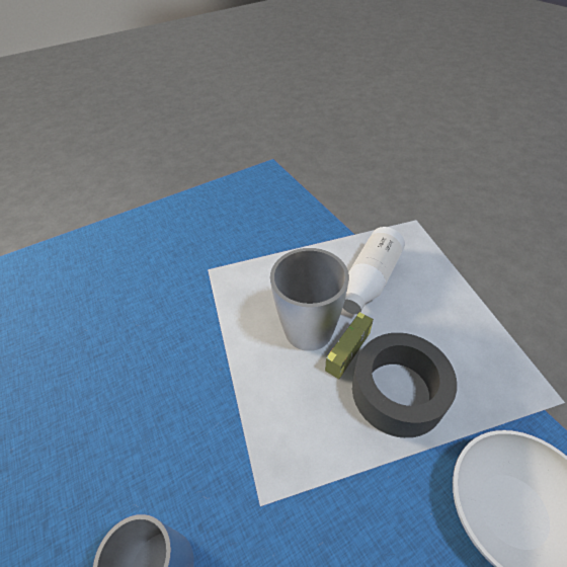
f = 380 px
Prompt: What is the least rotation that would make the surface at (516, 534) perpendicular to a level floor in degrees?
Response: 90

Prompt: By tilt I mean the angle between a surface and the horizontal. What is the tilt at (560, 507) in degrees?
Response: 33

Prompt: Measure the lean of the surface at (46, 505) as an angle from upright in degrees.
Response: 90

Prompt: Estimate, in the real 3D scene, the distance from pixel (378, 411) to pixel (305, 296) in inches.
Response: 7

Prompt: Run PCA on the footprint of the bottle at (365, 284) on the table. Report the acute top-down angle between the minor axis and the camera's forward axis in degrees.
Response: 61

